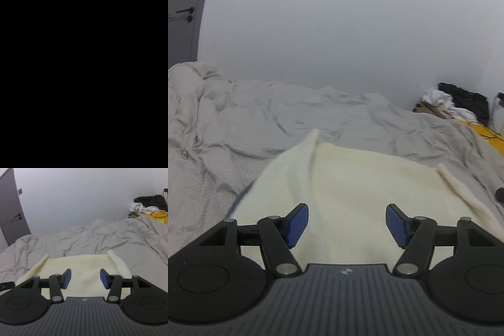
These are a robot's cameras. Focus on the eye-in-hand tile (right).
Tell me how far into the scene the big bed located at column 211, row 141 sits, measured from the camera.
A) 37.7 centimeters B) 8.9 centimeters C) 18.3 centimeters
A

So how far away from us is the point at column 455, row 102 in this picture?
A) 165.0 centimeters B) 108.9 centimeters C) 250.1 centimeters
B

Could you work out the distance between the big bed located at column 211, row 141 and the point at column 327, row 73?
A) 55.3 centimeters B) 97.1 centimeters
B

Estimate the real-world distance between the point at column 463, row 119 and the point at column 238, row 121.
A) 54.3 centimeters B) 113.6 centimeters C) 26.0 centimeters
B

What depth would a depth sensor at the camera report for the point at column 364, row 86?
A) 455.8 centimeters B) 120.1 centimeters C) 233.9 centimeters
B

